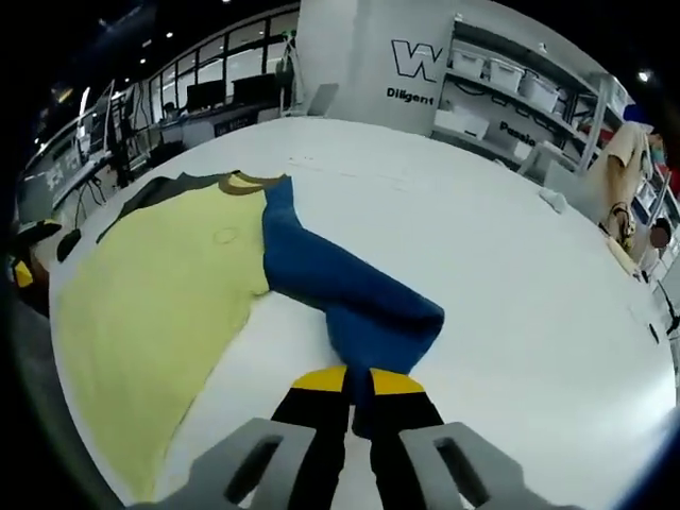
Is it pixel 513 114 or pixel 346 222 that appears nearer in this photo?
pixel 346 222

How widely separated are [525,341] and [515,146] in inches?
85.78

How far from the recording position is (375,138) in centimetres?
55.8

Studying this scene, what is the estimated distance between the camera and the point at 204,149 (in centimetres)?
46.0

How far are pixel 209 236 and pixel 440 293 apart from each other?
0.230 meters

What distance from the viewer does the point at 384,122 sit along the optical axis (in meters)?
2.129

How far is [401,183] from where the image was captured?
1.094 feet

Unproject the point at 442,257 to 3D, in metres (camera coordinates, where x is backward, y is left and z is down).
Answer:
(-0.214, -0.091, -0.009)

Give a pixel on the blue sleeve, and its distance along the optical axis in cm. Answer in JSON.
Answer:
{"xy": [339, 286], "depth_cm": 15.5}

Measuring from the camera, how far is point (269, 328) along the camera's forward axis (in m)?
0.143

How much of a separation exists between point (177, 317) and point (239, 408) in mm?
88

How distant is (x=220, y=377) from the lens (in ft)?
0.365

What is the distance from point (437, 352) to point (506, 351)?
2.60 inches

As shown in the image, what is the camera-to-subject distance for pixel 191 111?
5.261 feet

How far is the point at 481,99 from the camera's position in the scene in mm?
1558

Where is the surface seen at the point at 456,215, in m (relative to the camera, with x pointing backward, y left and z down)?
(-0.282, -0.144, -0.071)

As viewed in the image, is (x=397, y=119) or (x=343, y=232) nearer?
(x=343, y=232)

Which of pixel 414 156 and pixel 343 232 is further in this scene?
pixel 414 156
